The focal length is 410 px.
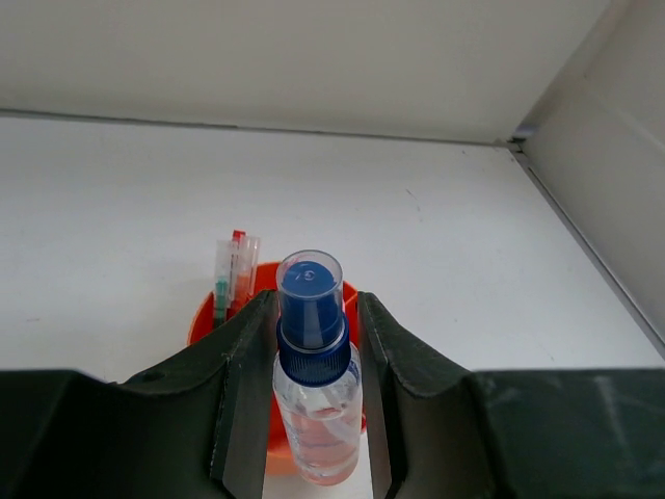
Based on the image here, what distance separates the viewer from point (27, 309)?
342mm

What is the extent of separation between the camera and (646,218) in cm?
59.9

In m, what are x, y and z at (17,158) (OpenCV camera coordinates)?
(-0.342, -0.104, 0.432)

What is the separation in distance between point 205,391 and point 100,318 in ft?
1.13

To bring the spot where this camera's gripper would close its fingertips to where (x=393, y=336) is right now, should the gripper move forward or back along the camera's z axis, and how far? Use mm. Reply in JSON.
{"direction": "back", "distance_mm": 51}

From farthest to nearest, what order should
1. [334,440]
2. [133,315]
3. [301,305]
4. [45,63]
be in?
[45,63] > [133,315] > [334,440] > [301,305]

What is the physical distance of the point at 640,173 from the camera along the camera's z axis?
1.986 feet

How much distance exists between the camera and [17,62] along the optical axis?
44.7cm

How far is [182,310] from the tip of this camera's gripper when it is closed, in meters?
0.27

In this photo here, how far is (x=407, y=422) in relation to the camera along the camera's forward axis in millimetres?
58

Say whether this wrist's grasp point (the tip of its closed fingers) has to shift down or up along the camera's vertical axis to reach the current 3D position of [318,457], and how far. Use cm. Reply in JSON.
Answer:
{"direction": "down", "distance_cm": 6.4}

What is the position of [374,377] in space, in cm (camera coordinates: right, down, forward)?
(0.9, 2.9, 9.7)

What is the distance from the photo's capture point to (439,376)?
0.07m

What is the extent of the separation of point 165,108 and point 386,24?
306 mm

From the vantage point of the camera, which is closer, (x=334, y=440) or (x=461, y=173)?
(x=334, y=440)

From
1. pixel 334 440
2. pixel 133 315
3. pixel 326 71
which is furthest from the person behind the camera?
pixel 326 71

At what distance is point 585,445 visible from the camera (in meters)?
0.03

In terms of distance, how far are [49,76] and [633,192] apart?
2.657 feet

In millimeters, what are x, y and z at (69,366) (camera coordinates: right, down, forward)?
(-215, 89, 324)

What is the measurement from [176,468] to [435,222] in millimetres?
526

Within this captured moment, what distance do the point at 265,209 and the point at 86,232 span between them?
0.19 m

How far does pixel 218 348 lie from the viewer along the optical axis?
0.09 m

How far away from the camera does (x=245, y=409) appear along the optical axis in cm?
9.6

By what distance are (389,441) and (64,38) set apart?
0.55 m

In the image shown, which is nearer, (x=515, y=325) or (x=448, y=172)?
(x=515, y=325)

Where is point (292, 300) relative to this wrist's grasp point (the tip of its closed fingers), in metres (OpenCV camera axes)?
(-0.005, -0.005, -0.049)

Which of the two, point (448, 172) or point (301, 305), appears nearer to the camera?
point (301, 305)
